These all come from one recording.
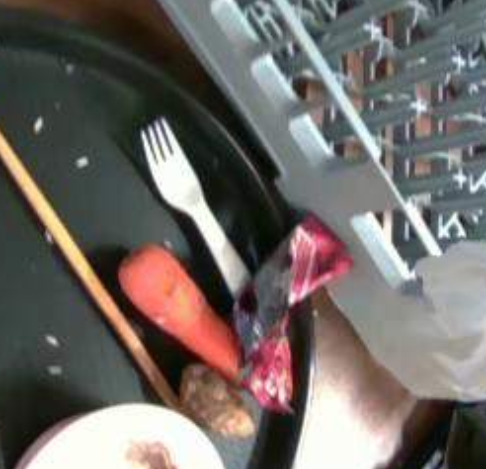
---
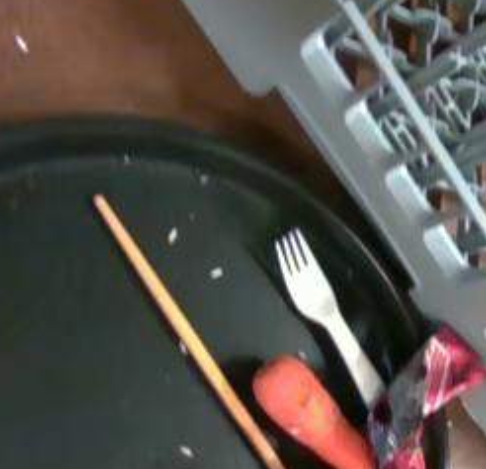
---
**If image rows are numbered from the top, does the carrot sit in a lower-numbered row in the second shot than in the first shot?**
no

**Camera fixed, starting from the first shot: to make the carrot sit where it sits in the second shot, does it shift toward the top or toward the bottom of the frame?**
toward the bottom

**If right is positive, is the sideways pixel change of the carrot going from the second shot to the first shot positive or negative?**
negative

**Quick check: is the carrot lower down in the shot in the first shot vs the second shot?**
no

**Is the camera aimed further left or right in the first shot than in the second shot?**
right

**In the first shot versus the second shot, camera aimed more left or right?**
right

